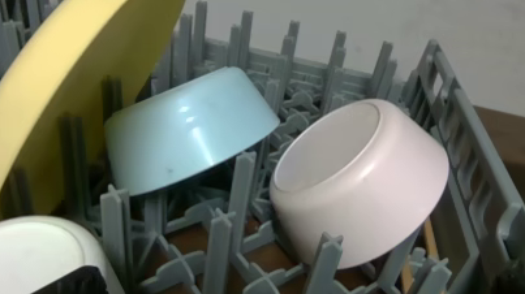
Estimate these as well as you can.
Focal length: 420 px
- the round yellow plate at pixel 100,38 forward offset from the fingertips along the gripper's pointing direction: 0.092 meters
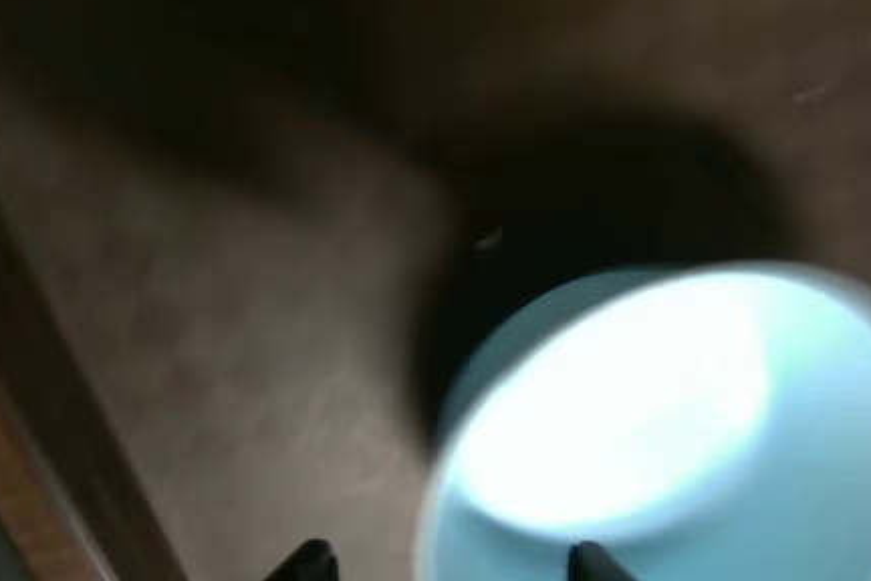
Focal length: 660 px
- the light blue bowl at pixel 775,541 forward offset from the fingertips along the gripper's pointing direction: 0.063 meters
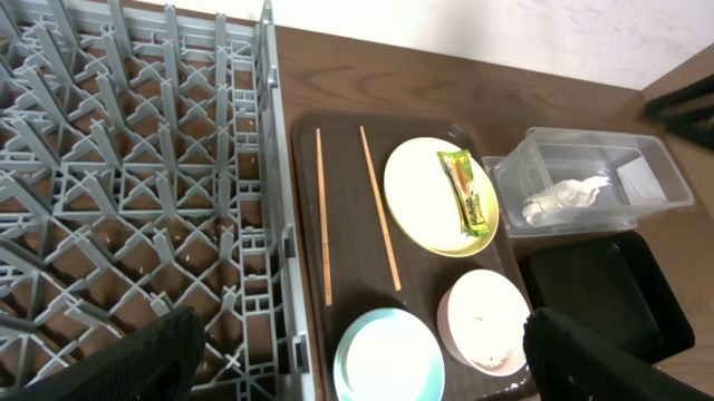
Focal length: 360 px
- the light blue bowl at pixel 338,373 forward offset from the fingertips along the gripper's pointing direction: 0.179 meters
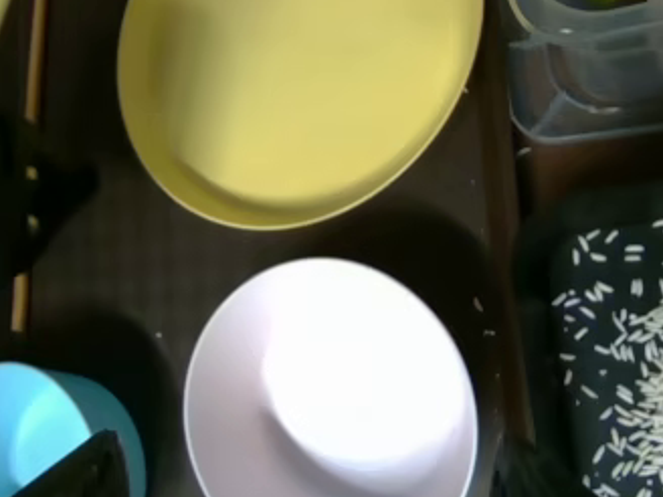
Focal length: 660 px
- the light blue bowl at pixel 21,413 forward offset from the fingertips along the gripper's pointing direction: 0.214 meters
